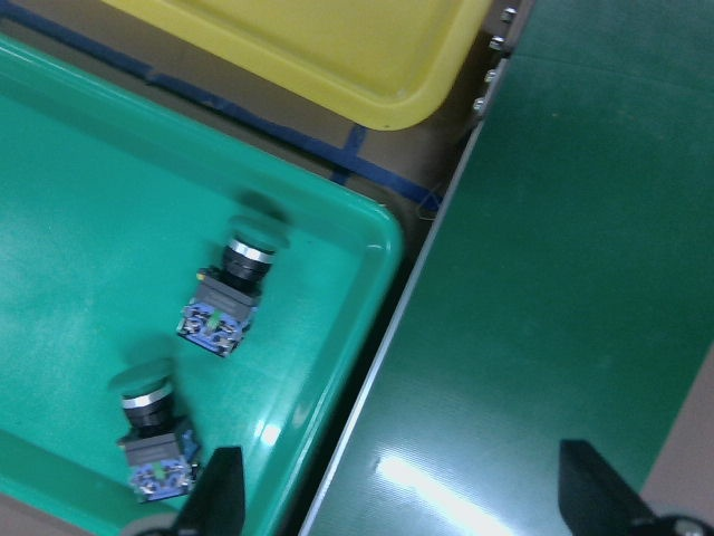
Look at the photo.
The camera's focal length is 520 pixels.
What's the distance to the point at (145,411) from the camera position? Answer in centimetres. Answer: Approx. 30.3 cm.
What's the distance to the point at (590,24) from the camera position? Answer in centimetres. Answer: Approx. 24.7 cm.
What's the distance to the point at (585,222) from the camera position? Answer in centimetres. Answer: Approx. 25.4 cm.
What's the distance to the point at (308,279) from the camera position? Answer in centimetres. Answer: Approx. 32.5 cm.
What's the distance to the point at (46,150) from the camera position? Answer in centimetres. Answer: Approx. 31.9 cm.
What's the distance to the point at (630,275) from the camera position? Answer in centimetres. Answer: Approx. 25.5 cm.
